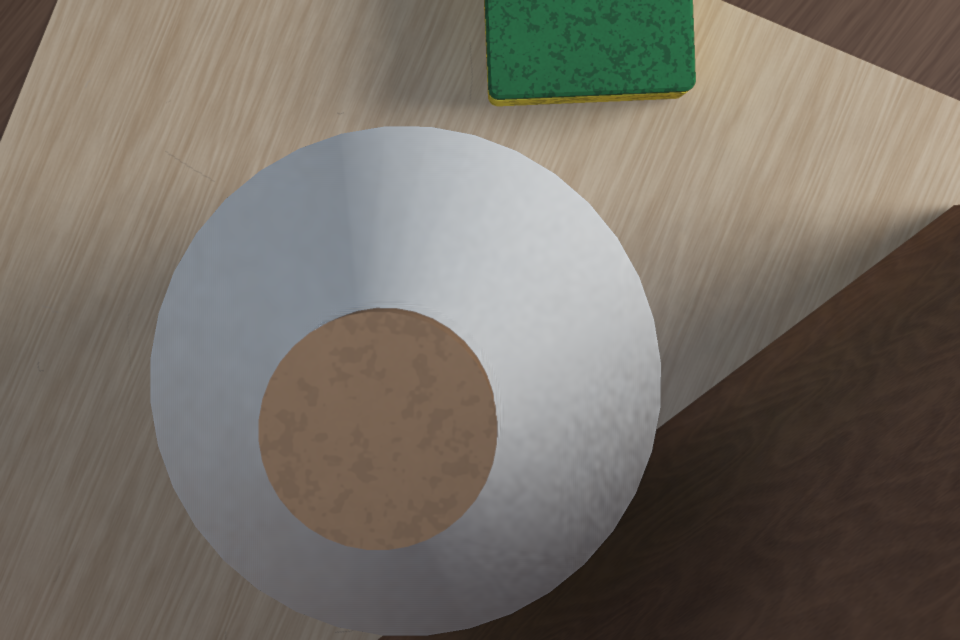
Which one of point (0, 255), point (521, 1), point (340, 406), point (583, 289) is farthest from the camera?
point (0, 255)

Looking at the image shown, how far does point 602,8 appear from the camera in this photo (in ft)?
1.602

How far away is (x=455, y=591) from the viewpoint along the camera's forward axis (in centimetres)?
27.0

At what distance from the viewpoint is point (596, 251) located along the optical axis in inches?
10.98

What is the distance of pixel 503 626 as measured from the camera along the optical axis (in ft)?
1.360

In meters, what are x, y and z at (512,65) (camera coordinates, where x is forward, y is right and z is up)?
(0.489, 0.009, 0.074)

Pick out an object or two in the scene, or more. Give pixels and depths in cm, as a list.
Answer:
- bottle [405, 381]: 21.0 cm

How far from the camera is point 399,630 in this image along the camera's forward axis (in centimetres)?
28.7

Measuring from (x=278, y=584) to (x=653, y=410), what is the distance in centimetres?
7.0

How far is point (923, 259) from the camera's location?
472mm

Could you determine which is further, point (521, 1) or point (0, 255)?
point (0, 255)

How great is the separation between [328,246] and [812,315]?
0.953ft

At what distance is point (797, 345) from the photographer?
19.14 inches

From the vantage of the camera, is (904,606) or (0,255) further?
(0,255)

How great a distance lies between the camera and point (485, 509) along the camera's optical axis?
9.64 inches

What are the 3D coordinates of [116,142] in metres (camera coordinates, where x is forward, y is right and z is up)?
(0.519, -0.112, 0.055)

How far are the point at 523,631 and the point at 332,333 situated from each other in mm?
200

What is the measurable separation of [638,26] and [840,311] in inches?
4.00
